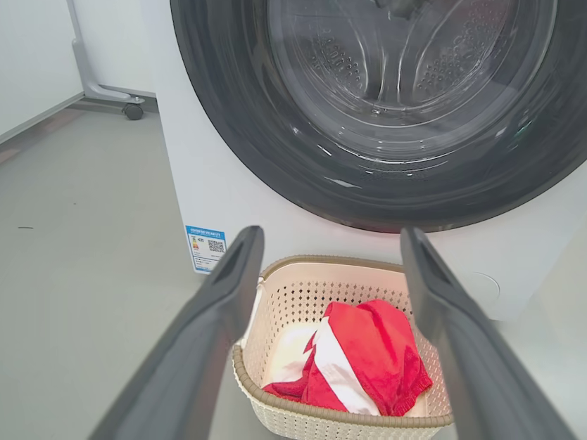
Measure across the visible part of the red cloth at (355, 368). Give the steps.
Actual size ≈ 14.2 cm
Edge pixels: (313, 336), (408, 410)
Apparent size = √((408 - 313)² + (410 - 336)²) = 120 px
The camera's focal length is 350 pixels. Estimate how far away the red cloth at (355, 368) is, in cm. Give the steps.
Distance = focal length × actual size / apparent size = 350 × 14.2 / 120 = 41.4 cm
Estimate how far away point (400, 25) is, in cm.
38.9
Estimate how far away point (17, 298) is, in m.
0.554
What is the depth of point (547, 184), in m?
0.379
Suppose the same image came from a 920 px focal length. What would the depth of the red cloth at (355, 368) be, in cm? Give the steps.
Distance = focal length × actual size / apparent size = 920 × 14.2 / 120 = 108.9 cm
